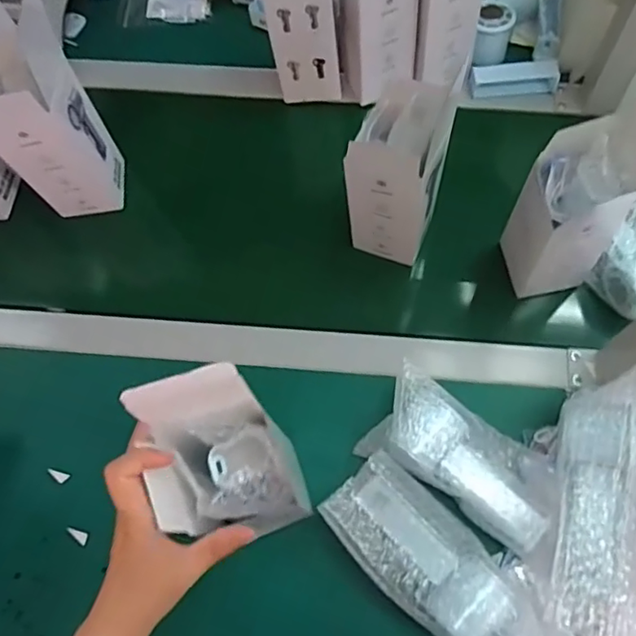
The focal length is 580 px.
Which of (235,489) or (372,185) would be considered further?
(372,185)

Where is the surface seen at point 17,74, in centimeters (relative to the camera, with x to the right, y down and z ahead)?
(-25.1, -20.6, 49.9)

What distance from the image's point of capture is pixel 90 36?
30.40 inches

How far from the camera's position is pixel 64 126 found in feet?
1.843

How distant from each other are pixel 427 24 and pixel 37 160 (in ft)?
1.391

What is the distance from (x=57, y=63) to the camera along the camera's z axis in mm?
538

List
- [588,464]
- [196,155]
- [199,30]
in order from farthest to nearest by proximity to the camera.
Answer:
[196,155] → [199,30] → [588,464]

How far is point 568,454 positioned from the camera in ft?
1.552

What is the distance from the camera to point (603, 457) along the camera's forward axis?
46.0cm

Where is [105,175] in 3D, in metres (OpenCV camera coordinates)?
(-0.230, -0.156, 0.642)

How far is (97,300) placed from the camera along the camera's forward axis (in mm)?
862

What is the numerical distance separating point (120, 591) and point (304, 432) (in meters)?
0.241

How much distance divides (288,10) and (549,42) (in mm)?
330

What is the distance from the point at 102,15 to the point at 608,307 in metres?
0.738

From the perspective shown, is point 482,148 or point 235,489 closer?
point 235,489

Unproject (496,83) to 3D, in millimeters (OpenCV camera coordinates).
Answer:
(218, -286, 683)

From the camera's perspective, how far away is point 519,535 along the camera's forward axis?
0.482 meters

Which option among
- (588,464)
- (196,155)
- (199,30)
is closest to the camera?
(588,464)

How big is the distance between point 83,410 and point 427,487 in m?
0.343

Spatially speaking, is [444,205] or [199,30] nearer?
[199,30]

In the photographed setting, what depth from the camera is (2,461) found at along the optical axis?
1.915 feet

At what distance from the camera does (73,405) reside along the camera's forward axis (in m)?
0.592

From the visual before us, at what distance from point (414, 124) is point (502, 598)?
0.389 m
